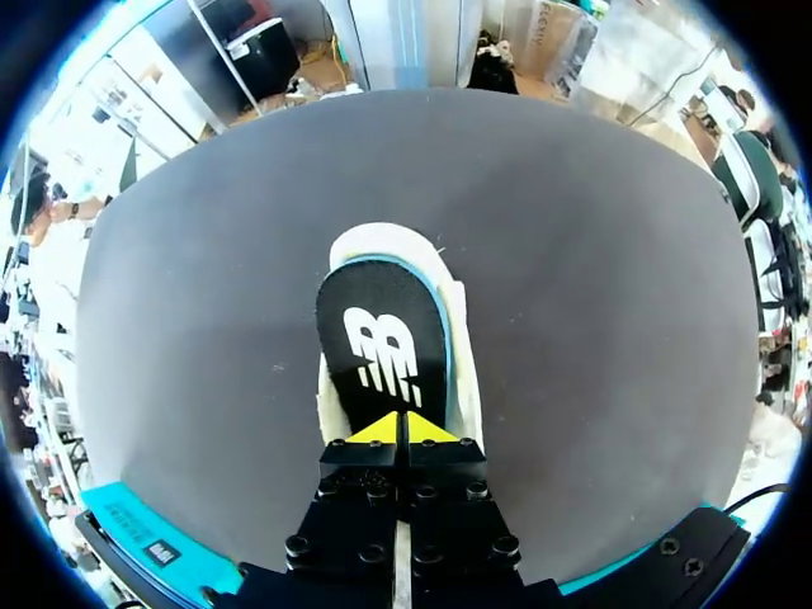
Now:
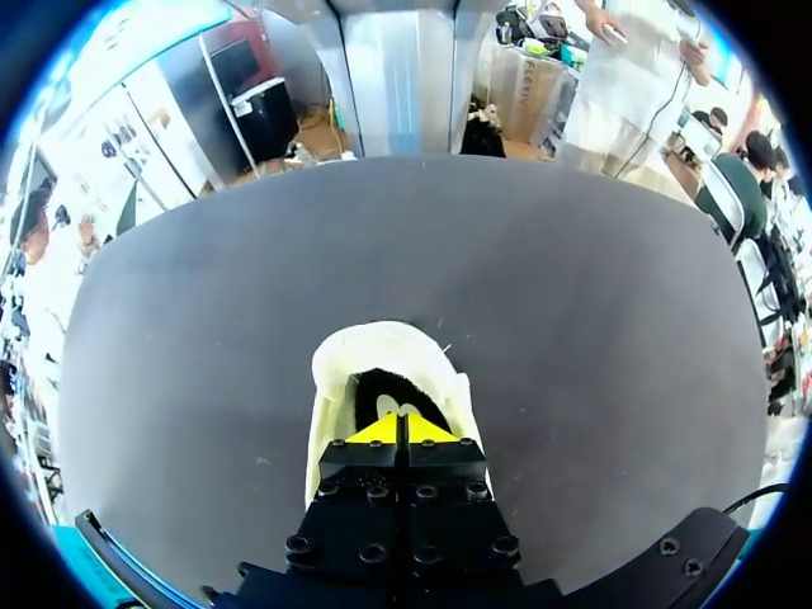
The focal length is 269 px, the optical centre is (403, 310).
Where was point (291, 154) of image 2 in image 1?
[292, 89]
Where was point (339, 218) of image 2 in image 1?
[345, 146]
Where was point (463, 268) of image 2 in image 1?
[464, 191]
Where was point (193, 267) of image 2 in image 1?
[203, 203]
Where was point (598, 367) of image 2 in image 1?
[589, 296]
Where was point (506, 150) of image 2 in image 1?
[518, 85]
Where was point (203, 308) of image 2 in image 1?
[216, 240]
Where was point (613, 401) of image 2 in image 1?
[602, 332]
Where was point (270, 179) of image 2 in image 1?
[273, 114]
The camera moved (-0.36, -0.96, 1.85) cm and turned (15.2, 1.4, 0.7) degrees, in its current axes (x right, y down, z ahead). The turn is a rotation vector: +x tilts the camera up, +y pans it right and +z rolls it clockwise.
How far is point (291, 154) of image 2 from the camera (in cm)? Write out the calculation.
Match in image 1: (292, 89)
Lens distortion: too large to triangulate
Depth by eye ≈ 157.1 cm
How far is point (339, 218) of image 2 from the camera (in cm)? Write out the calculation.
Match in image 1: (345, 146)
Lens distortion: too large to triangulate
Depth by eye ≈ 26.4 cm
